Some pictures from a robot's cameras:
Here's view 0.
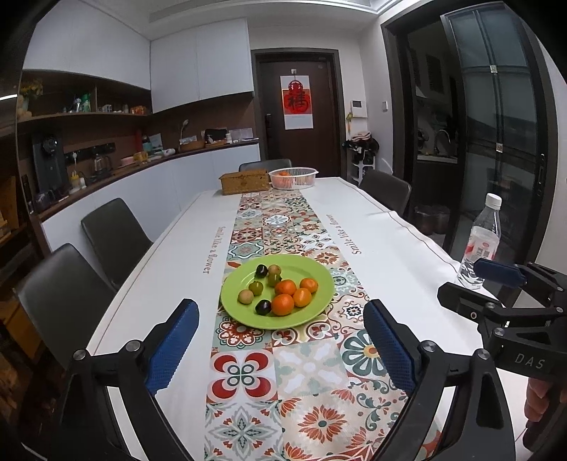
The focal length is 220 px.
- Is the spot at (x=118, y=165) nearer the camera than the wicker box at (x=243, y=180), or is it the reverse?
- That would be the wicker box at (x=243, y=180).
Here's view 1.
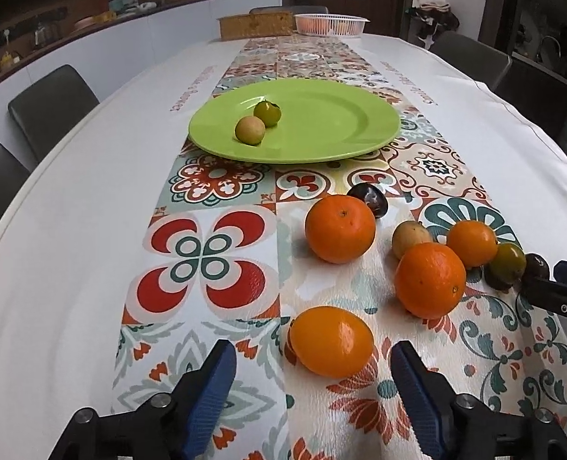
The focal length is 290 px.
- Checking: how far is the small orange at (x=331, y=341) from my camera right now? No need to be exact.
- 11 centimeters.
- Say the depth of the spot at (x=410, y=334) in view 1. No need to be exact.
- 14 centimeters from the camera.
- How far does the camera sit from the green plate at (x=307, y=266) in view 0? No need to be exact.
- Estimated at 47 centimeters.
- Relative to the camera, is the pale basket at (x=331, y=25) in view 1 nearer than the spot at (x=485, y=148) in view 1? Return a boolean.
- false
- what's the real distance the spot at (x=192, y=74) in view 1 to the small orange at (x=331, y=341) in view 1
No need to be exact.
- Best guess: 60 centimeters.
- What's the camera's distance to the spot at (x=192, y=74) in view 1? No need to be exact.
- 52 centimeters or so.
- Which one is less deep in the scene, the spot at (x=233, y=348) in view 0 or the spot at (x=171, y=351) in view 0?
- The spot at (x=171, y=351) in view 0 is nearer the lens.
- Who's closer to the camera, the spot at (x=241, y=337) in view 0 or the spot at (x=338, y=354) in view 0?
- Going with the spot at (x=338, y=354) in view 0.
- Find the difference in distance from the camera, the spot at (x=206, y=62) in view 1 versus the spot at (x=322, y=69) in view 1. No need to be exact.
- The gap is 13 centimeters.
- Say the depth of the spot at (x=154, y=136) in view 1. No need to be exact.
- The spot at (x=154, y=136) in view 1 sits about 32 centimeters away.
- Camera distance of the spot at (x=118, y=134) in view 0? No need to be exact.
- I'd estimate 143 centimeters.
